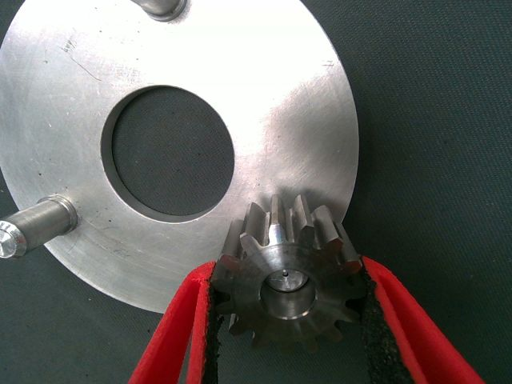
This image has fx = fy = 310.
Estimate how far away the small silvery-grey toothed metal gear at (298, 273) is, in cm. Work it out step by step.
Physical span: about 3.9 cm
Edges: (214, 273), (359, 273)
Span in pixels = 359 - 214 = 145 px
Depth = focal length * physical span / span in pixels = 310 * 3.9 / 145 = 8.3 cm
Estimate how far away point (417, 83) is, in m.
0.10
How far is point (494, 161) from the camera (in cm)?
10.9
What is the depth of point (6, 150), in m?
0.11
